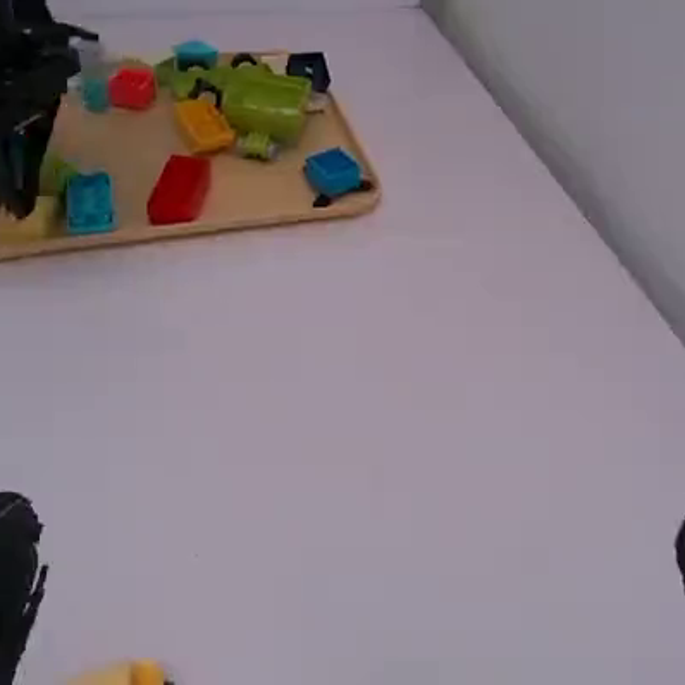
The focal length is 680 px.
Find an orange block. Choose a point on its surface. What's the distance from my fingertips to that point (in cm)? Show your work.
Where the fingertips would meet: pixel (363, 527), depth: about 9.5 cm
Orange block: pixel (203, 124), depth: about 57.0 cm
Forward = object depth - fingertip depth = 57.0 - 9.5 = 47.5 cm
Right of the fingertips: about -13.1 cm
Down from the fingertips: about -16.6 cm
Straight-line distance = sqrt(forward^2 + right^2 + down^2) = sqrt(47.5^2 + (-13.1)^2 + (-16.6)^2) = 52.0 cm
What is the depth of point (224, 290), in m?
0.466
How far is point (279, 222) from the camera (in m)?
0.520
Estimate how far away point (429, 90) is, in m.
0.701
